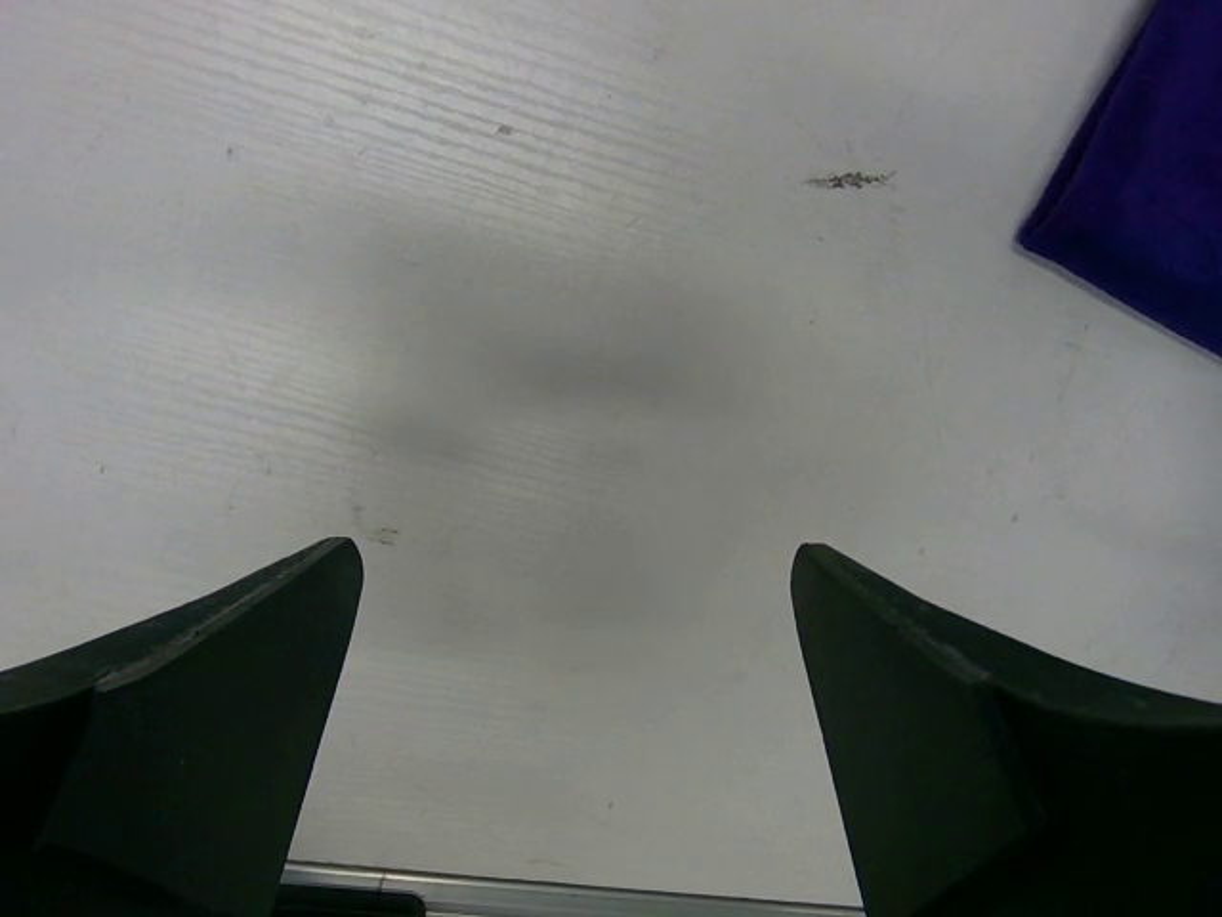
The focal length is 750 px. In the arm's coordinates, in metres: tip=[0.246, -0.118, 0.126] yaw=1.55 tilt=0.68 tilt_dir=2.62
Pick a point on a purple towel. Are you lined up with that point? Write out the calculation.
Purple towel: at (1146, 191)
Going straight down, the gripper lands at: (479, 428)
Gap right in the picture: about 0.218 m
Gap up in the picture: about 0.076 m
Picture right, in the arm's axes = (cos(yaw), sin(yaw)) = (cos(1.55), sin(1.55)) = (0.021, 1.000)
Picture up, in the arm's axes = (-sin(yaw), cos(yaw)) = (-1.000, 0.021)
Move = gap right * picture right + gap up * picture up = 0.218 * (0.021, 1.000) + 0.076 * (-1.000, 0.021) = (-0.071, 0.220) m
Target = tip + move = (0.246, -0.118) + (-0.071, 0.220) = (0.175, 0.102) m
Distance to move = sqrt((-0.071)^2 + 0.220^2) = 0.231 m
Lined up (within 0.02 m)? 0.231 >= 0.02, so no
